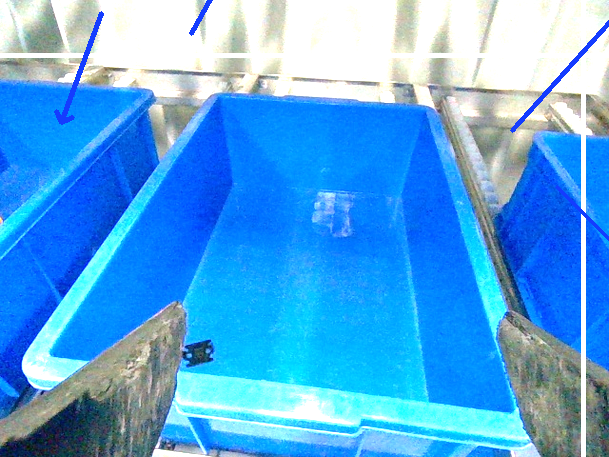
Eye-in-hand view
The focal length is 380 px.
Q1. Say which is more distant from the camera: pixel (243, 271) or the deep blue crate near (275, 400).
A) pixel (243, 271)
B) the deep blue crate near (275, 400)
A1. A)

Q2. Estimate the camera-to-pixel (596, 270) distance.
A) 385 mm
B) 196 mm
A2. A)

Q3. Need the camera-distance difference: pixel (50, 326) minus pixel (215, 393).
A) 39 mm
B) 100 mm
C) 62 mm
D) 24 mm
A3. A)

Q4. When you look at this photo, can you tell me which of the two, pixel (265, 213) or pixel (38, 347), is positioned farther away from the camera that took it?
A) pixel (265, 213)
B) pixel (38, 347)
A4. A)

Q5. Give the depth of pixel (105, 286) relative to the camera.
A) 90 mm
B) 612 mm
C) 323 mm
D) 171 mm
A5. C)

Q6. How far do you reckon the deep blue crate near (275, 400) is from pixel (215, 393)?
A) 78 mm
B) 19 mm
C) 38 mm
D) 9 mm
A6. C)

